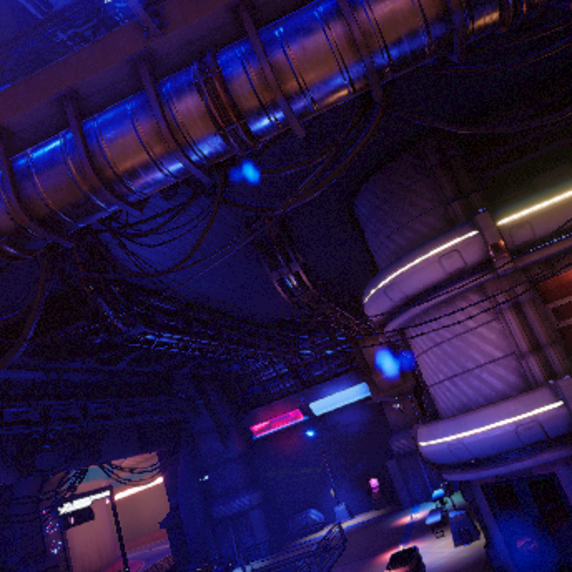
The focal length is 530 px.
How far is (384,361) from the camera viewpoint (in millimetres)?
33851

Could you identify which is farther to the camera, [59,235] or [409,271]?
[409,271]

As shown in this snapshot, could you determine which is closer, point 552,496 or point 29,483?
point 552,496

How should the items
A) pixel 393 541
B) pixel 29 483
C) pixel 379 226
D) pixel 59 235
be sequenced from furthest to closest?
pixel 29 483
pixel 393 541
pixel 379 226
pixel 59 235

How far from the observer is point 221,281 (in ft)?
74.6

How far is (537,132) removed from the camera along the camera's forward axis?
49.4 feet

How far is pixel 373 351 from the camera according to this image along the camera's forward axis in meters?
33.8

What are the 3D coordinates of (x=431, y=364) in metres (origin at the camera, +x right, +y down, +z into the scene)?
(4.47, 2.35, 16.18)

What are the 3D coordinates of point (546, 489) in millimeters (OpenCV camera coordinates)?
(6916, 5336, 14119)

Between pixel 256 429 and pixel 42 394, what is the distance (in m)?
16.3

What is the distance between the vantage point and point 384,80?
900cm

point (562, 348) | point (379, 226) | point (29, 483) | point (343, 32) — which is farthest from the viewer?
point (29, 483)

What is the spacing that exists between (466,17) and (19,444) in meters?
26.7

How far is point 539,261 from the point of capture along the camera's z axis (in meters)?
14.2

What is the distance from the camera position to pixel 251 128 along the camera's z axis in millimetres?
9108

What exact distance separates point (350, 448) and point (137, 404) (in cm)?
1533

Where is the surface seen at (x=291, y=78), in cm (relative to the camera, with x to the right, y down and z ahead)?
(11, -343, 856)

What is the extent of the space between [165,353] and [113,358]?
323 centimetres

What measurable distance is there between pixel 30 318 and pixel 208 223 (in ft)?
13.9

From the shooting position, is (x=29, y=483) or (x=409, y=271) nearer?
(x=409, y=271)

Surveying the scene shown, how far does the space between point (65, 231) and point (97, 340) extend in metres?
10.9

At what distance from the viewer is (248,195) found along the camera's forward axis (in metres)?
16.1

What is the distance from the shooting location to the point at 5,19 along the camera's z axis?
69203 mm
